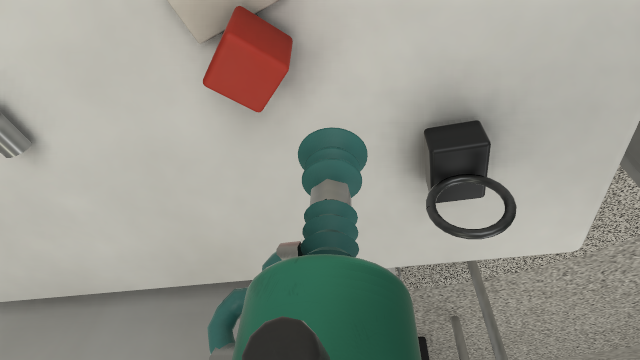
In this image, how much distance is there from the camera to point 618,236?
150.9 cm

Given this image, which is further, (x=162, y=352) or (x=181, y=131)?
(x=162, y=352)

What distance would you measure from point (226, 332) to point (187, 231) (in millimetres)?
261

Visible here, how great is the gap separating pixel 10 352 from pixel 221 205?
672 mm

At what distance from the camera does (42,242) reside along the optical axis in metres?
0.347

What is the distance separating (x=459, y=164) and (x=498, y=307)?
7.050 feet

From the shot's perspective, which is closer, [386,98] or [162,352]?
[386,98]

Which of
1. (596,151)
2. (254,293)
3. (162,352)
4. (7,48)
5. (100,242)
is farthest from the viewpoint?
(162,352)

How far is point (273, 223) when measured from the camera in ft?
1.014

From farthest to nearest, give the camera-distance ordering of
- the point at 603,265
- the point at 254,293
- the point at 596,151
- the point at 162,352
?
the point at 603,265
the point at 162,352
the point at 596,151
the point at 254,293

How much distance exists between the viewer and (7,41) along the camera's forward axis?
7.97 inches

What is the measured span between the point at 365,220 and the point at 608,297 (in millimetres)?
2258

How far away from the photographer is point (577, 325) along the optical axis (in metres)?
2.110

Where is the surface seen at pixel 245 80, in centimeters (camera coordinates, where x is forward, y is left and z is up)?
(17.4, 3.7, 5.0)

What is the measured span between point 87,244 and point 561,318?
2.504m

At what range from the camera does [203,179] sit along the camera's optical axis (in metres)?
0.274

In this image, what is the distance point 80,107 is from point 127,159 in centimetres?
4.7

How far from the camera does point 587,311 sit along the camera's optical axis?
1.984 m

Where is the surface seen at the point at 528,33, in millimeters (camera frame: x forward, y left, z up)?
(186, -112, 78)

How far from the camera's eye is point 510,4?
176 mm

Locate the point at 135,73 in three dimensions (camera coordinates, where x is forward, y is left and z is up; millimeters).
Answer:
(213, 113, 65)

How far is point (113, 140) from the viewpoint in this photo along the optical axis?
251 millimetres

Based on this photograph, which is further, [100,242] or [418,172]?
[100,242]
